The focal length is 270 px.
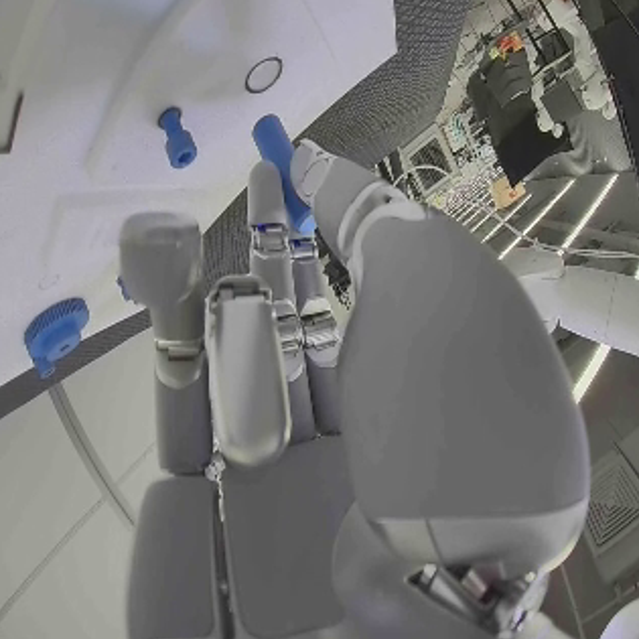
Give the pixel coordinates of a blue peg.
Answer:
(282, 163)

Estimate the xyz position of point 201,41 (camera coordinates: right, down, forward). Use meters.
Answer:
(-0.049, -0.081, 0.077)

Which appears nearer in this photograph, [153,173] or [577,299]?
[153,173]

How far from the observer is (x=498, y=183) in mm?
2527

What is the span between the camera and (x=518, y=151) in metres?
1.752

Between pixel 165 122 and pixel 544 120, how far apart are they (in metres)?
2.493

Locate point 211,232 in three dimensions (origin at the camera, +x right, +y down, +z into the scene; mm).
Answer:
(-121, -74, 286)

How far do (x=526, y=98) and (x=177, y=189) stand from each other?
2563 mm

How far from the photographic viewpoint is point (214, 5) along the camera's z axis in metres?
0.066

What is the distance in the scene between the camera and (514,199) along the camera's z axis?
2.568 meters

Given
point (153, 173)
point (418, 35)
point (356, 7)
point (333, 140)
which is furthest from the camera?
point (333, 140)

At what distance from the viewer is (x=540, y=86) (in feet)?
3.933

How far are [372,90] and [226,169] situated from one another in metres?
0.147

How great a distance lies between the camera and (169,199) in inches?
6.49

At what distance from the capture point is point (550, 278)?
1.043 ft

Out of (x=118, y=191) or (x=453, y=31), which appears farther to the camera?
(x=453, y=31)

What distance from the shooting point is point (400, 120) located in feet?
1.143

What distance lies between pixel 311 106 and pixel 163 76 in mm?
118
